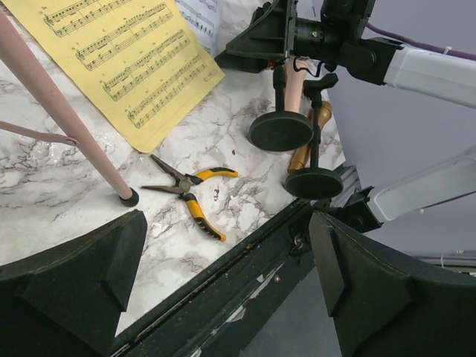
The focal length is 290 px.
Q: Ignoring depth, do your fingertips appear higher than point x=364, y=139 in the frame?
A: No.
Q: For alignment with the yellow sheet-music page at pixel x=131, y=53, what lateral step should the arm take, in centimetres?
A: That's 13.3 cm left.
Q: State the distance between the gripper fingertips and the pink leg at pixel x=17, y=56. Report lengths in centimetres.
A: Around 12.5 cm to the pink leg at pixel x=17, y=56.
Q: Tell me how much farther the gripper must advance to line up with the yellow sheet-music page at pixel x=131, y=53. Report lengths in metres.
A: Approximately 0.284 m.
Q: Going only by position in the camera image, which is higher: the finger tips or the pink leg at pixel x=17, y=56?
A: In the camera image, the pink leg at pixel x=17, y=56 appears higher than the finger tips.
